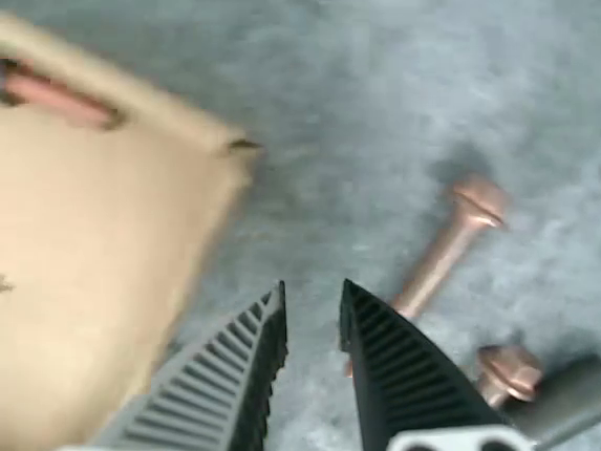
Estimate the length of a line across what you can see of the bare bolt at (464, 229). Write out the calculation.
Real size: about 4.5 cm
Endpoints: (421, 311), (490, 181)
Apparent size = sqrt((490 - 421)^2 + (311 - 181)^2) = 147 px
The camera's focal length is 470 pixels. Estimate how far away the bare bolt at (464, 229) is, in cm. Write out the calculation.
Distance from the camera = focal length * real size / apparent size = 470 * 4.5 / 147 = 14.4 cm
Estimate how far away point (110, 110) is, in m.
0.147
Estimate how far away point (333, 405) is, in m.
0.164
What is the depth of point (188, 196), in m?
0.157
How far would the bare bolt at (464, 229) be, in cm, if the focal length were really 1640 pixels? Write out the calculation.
Distance from the camera = focal length * real size / apparent size = 1640 * 4.5 / 147 = 50.2 cm
